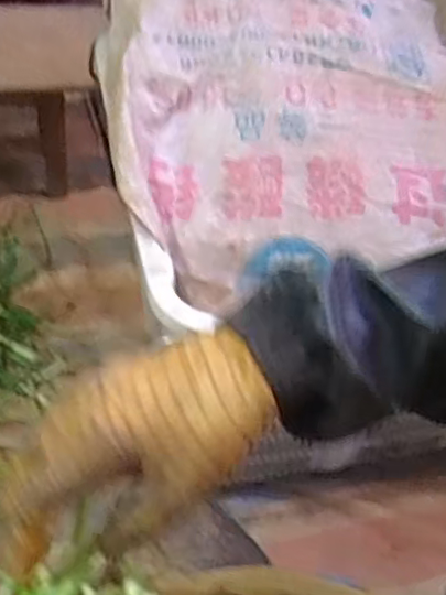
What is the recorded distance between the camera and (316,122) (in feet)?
2.668

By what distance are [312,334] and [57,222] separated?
1033 mm

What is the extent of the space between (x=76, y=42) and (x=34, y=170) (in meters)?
0.304

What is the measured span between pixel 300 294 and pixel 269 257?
1.543ft

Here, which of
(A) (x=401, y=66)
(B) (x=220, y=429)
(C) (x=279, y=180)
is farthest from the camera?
(A) (x=401, y=66)

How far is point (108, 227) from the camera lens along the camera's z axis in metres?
1.273

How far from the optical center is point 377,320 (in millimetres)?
330

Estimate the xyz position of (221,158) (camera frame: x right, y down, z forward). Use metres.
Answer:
(-0.002, -0.165, 0.805)

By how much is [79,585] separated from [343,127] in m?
0.634

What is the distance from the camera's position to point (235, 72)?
84.3 cm

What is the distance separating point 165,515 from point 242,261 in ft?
1.631

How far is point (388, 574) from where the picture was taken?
0.838 meters

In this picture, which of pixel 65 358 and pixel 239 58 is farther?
pixel 65 358

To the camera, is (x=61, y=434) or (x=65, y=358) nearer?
(x=61, y=434)

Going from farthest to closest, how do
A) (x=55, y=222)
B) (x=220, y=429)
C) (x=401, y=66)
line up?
(x=55, y=222)
(x=401, y=66)
(x=220, y=429)

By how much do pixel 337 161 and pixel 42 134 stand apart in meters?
0.716

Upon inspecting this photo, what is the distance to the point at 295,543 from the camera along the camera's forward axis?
85.6cm

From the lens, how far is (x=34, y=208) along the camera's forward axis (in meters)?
1.292

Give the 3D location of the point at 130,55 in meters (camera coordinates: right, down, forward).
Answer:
(-0.111, -0.288, 0.810)

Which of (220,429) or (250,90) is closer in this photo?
(220,429)

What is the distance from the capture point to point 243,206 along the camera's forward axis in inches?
31.22

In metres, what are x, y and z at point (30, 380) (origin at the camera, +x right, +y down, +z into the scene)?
(-0.283, 0.122, 0.989)

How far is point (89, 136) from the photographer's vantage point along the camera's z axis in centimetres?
145.5
